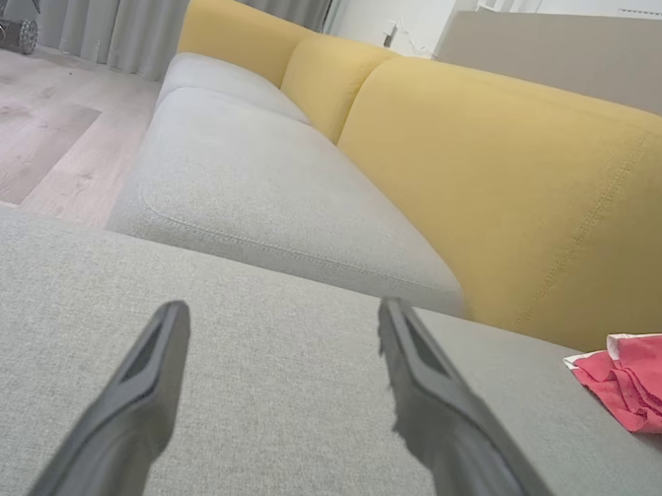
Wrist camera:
- What's the depth of point (625, 296) in this frame?
- 767mm
- Would you say point (19, 49) or point (393, 149) is farther from the camera?
- point (19, 49)
- Camera distance of point (310, 415)?
- 300mm
- Determine whether point (622, 272) or point (17, 252) is closer to the camera.
- point (17, 252)
